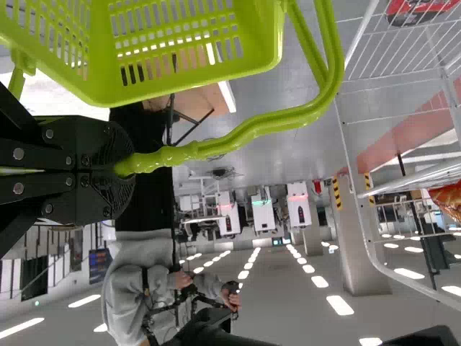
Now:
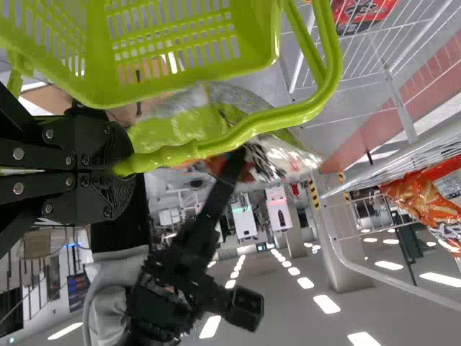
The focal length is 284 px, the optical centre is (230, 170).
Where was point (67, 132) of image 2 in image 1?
on the gripper
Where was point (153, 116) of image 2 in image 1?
moved
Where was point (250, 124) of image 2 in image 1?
moved
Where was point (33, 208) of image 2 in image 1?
on the gripper
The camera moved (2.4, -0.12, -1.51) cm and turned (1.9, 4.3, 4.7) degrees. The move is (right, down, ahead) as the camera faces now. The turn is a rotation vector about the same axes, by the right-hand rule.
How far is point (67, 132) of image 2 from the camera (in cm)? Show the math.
In image 1: it moves with the camera, so can't triangulate
Estimated depth ≈ 14.9 cm
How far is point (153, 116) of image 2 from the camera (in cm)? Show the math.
In image 1: it moved, so can't triangulate
Estimated depth ≈ 24.0 cm
